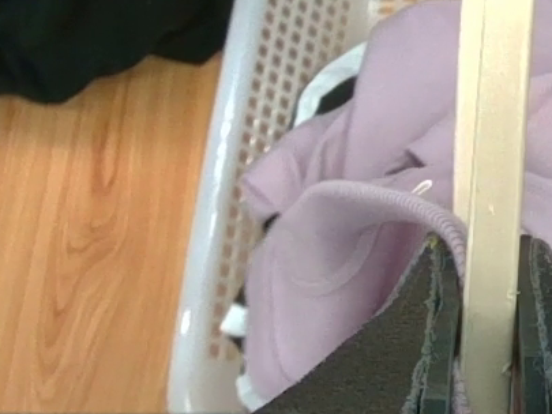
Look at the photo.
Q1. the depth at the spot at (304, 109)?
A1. 20.9 inches

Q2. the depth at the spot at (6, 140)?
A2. 26.5 inches

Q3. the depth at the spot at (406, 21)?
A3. 18.7 inches

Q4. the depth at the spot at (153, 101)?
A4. 25.2 inches

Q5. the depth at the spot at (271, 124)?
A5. 20.4 inches

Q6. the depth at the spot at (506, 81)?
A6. 4.5 inches

